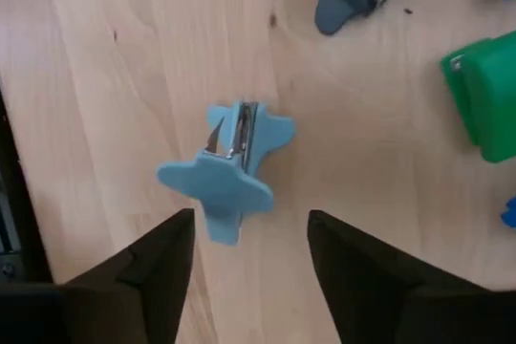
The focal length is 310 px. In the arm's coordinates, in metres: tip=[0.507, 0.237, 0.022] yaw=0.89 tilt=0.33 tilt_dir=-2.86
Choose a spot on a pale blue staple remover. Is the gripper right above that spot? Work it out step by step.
Pale blue staple remover: at (227, 177)
Where the gripper would land: (268, 204)
Offset right in the picture: about -0.007 m
Offset up in the picture: about 0.019 m
Picture right, in the arm's axes = (cos(yaw), sin(yaw)) = (cos(0.89), sin(0.89)) = (0.629, 0.777)
Picture up, in the arm's axes = (-sin(yaw), cos(yaw)) = (-0.777, 0.629)
Move = offset right * picture right + offset up * picture up = -0.007 * (0.629, 0.777) + 0.019 * (-0.777, 0.629) = (-0.019, 0.007) m
New position = tip + move = (0.507, 0.237) + (-0.019, 0.007) = (0.488, 0.244) m
Distance to move = sqrt((-0.019)^2 + 0.007^2) = 0.02025 m
Lined up (within 0.02 m)? 0.02025 >= 0.02, so no
